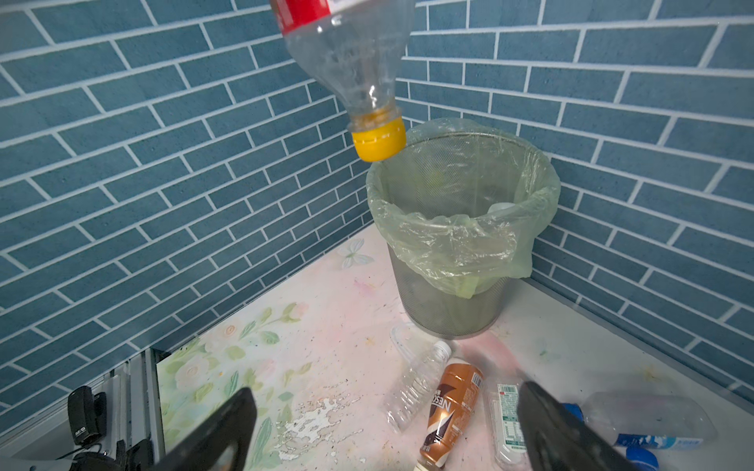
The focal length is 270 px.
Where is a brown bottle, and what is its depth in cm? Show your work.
Location: (456, 393)
Edge pixels: (430, 412), (466, 424)
Apparent span = sqrt((466 - 430)^2 + (424 - 412)^2) = 38 px
True span: about 5.2 cm
Distance from the camera = focal length * true span / apparent span = 270 * 5.2 / 38 = 36.9 cm
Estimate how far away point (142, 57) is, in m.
0.414
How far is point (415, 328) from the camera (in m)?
0.548
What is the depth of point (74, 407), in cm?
47.9
